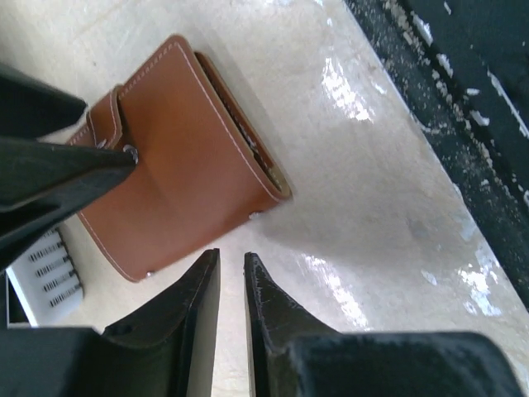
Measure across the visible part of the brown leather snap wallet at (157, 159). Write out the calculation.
Actual span: about 7.9 cm
Opposite edges: (113, 89), (210, 241)
Span in pixels = sqrt((210 - 113)^2 + (241 - 89)^2) = 180 px
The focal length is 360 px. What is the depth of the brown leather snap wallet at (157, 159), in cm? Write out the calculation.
Depth = focal length * actual span / span in pixels = 360 * 7.9 / 180 = 15.8 cm
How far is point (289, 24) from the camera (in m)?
0.13
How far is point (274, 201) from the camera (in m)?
0.14
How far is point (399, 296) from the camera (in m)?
0.15
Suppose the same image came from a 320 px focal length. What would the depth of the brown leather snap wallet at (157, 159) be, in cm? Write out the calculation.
Depth = focal length * actual span / span in pixels = 320 * 7.9 / 180 = 14.0 cm
